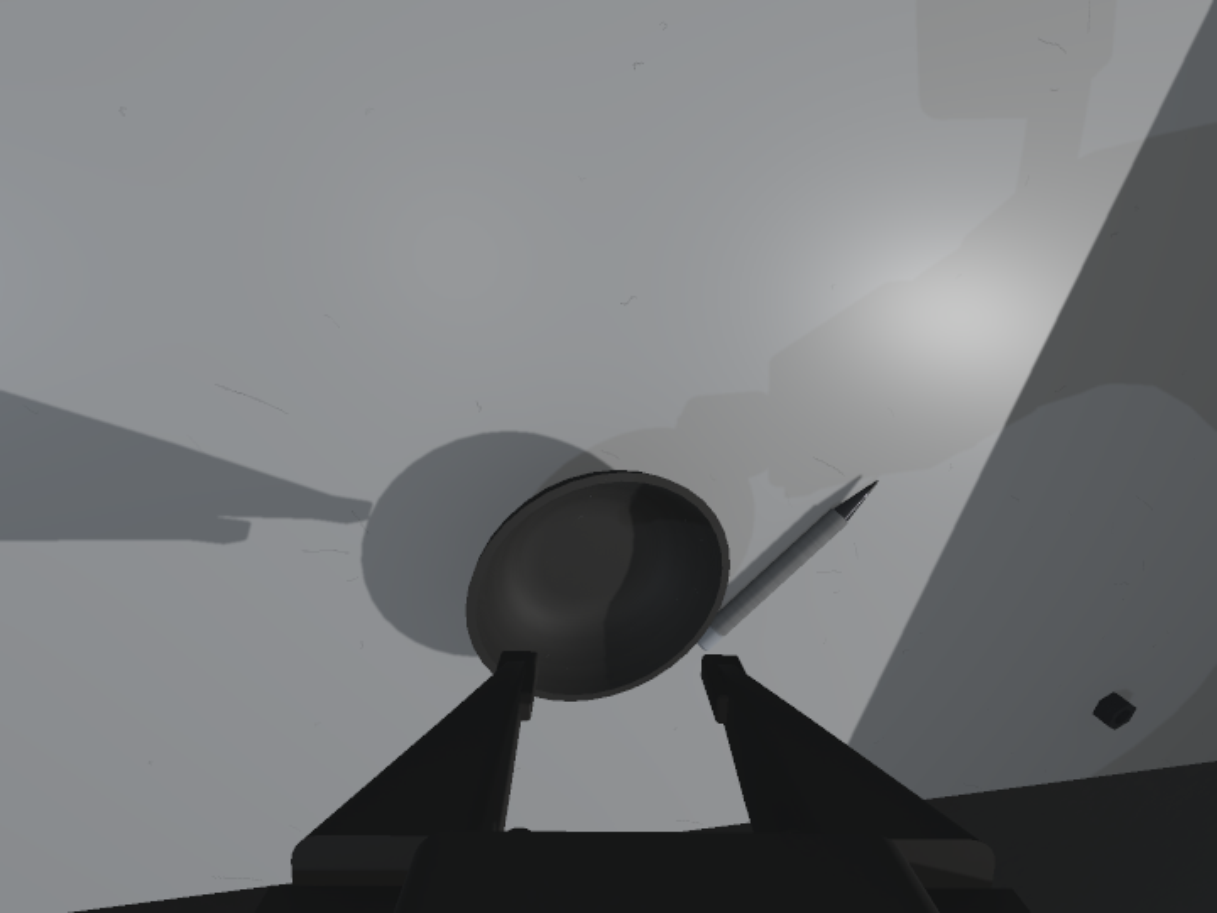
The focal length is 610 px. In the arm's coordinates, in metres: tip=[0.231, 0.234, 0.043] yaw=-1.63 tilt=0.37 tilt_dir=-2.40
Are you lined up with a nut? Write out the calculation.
Nut: at (1114, 710)
Going straight down, the gripper lands at: (563, 532)
Error right in the image: about 0.350 m
Error up in the image: about -0.172 m
Image right, in the arm's axes = (cos(yaw), sin(yaw)) = (cos(-1.63), sin(-1.63)) = (-0.059, -0.998)
Image up, in the arm's axes = (-sin(yaw), cos(yaw)) = (0.998, -0.059)
Move = error right * image right + error up * image up = 0.350 * (-0.059, -0.998) + (-0.172) * (0.998, -0.059) = (-0.192, -0.339) m
New position = tip + move = (0.231, 0.234) + (-0.192, -0.339) = (0.039, -0.105) m
Length of the move = sqrt((-0.192)^2 + (-0.339)^2) = 0.390 m
Lined up (within 0.02 m)? 0.390 >= 0.02, so no
